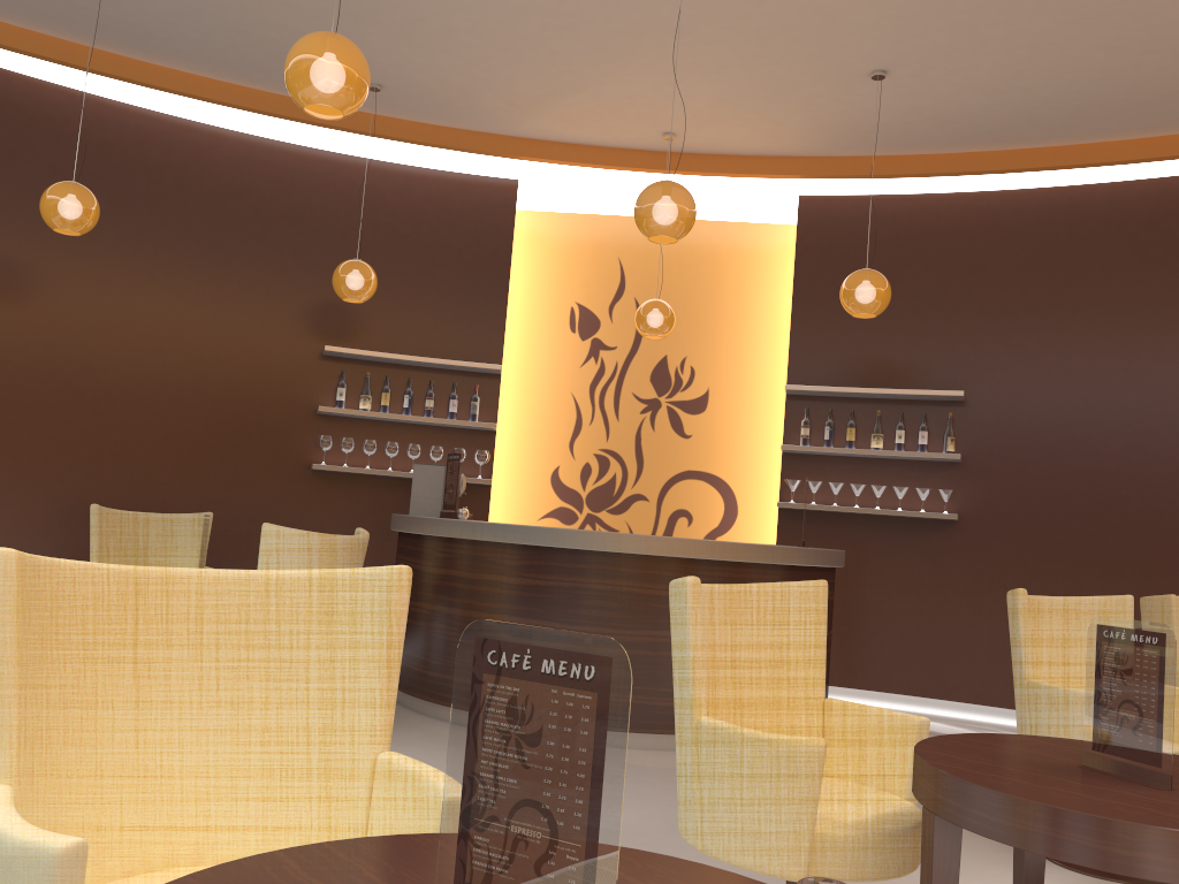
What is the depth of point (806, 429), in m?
7.545
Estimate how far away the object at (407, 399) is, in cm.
770.9
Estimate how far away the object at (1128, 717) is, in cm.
219.7
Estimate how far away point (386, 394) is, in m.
7.638
